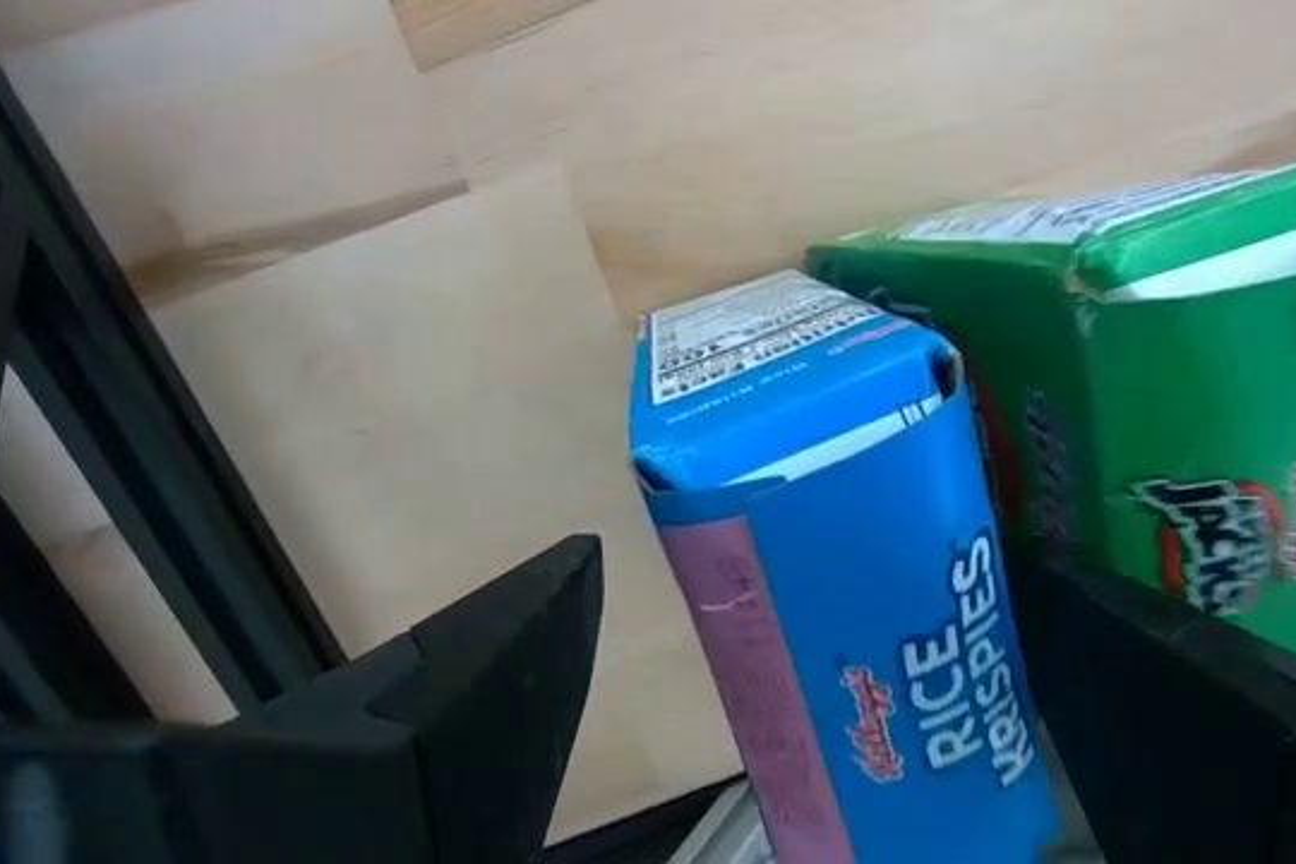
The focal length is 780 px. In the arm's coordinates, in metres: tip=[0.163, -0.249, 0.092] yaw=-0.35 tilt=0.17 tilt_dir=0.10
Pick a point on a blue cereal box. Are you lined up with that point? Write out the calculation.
Blue cereal box: at (848, 598)
Where the gripper would land: (815, 574)
Offset right in the image ≈ -0.001 m
Offset up in the image ≈ 0.007 m, ignoring height (the point only appears below the landing spot because of the viewpoint)
Image right, in the arm's axes = (cos(yaw), sin(yaw)) = (cos(-0.35), sin(-0.35)) = (0.939, -0.343)
Image up, in the arm's axes = (-sin(yaw), cos(yaw)) = (0.343, 0.939)
Move = offset right × image right + offset up × image up = -0.001 × (0.939, -0.343) + 0.007 × (0.343, 0.939) = (0.001, 0.007) m
Goal = tip + move = (0.163, -0.249) + (0.001, 0.007) = (0.164, -0.242) m
Distance to move = √(0.001² + 0.007²) = 0.007 m
Lined up (within 0.02 m)? 0.007 < 0.02, so yes
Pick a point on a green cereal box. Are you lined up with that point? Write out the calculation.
Green cereal box: at (1184, 457)
Where the gripper would land: (815, 574)
Offset right in the image ≈ 0.041 m
Offset up in the image ≈ 0.020 m
Image right, in the arm's axes = (cos(yaw), sin(yaw)) = (cos(-0.35), sin(-0.35)) = (0.939, -0.343)
Image up, in the arm's axes = (-sin(yaw), cos(yaw)) = (0.343, 0.939)
Move = offset right × image right + offset up × image up = 0.041 × (0.939, -0.343) + 0.020 × (0.343, 0.939) = (0.045, 0.005) m
Goal = tip + move = (0.163, -0.249) + (0.045, 0.005) = (0.208, -0.244) m
Distance to move = √(0.045² + 0.005²) = 0.045 m
Lined up (within 0.02 m)? 0.045 ≥ 0.02, so no
